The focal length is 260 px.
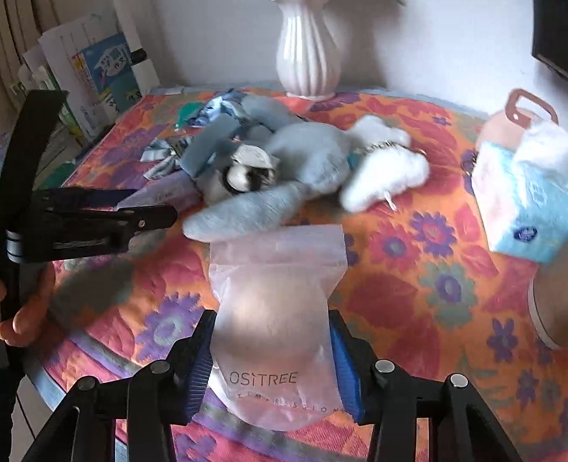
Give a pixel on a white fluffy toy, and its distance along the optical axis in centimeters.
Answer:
(384,175), 17.6 centimeters

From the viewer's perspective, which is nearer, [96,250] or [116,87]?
[96,250]

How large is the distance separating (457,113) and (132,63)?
0.616 metres

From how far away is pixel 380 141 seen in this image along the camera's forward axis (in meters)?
0.189

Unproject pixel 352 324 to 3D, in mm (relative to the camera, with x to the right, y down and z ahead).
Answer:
(40, 53, 140)

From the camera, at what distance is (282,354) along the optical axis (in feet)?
0.319

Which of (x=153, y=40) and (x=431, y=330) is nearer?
(x=431, y=330)

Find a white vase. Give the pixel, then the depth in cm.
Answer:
(308, 52), 28.5 cm

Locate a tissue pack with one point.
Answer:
(527, 204)

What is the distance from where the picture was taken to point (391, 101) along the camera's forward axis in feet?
1.079

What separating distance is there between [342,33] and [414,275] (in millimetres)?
417

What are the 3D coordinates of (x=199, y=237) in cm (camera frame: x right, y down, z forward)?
(-5.2, 0.4, 15.5)

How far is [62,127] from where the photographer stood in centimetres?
37.5

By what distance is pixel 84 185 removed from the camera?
29.0 cm

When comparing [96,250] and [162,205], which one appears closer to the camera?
[96,250]

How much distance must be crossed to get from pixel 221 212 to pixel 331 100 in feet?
0.920

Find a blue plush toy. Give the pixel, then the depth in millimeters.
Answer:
(308,149), 166 millimeters

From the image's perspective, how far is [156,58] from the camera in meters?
0.458

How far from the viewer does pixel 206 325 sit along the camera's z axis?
9.8 centimetres

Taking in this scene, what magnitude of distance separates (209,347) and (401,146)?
0.187m

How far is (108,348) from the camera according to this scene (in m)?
0.138

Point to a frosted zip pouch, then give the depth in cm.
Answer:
(278, 288), 11.2 cm
